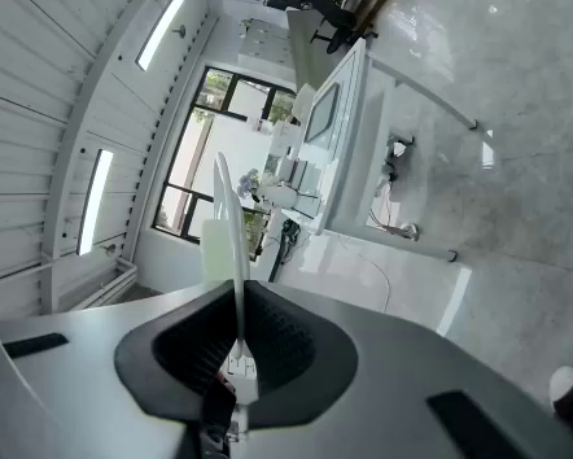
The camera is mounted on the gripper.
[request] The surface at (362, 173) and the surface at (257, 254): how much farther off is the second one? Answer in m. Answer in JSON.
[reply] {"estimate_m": 3.05}
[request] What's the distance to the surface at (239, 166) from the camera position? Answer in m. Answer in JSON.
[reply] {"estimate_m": 3.55}
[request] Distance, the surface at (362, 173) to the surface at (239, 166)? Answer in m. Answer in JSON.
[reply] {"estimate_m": 3.18}
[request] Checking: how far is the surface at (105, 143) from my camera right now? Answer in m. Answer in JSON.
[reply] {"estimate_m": 1.63}
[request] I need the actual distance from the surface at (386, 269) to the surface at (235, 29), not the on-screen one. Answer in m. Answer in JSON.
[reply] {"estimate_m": 4.82}
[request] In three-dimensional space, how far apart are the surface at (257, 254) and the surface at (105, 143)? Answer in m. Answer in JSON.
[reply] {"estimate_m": 3.14}
